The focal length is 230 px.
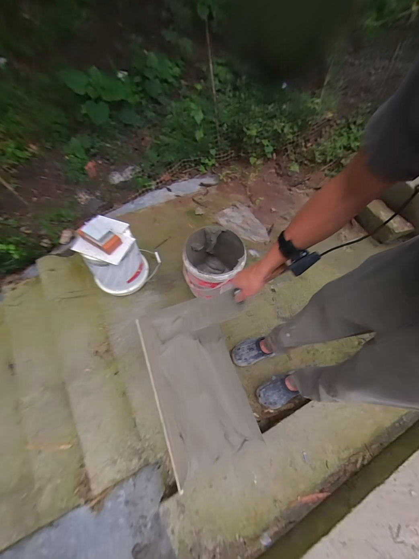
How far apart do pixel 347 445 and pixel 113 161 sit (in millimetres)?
2548

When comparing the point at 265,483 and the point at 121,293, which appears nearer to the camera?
the point at 265,483

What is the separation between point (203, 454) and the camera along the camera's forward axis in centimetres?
73.5

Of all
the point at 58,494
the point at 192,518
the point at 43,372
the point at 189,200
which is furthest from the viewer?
the point at 189,200

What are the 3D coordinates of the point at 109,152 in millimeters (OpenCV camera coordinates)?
(-912, -1166, 2113)

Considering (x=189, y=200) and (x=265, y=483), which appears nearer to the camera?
(x=265, y=483)

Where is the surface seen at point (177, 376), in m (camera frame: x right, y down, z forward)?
(-0.111, 0.343, 0.814)

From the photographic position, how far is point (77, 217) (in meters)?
2.00

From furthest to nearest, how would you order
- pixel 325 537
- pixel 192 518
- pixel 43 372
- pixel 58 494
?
pixel 43 372 > pixel 58 494 > pixel 192 518 > pixel 325 537

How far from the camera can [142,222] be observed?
1626 millimetres

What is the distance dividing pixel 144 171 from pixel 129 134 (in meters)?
0.64

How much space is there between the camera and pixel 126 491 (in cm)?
112.6

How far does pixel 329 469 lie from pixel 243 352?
566 mm

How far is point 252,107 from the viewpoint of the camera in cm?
172.7

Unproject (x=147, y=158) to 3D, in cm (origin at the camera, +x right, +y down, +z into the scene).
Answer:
(-50.1, -98.2, 187.4)

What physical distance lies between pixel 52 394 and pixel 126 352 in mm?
602

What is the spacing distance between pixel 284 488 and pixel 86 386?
1078 mm

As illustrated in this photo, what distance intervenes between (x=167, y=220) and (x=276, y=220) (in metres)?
0.81

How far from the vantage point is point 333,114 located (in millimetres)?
1975

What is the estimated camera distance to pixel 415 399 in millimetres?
529

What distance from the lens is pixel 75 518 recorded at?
3.916 ft

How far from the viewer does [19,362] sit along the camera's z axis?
1506 millimetres

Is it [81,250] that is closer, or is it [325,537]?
[325,537]
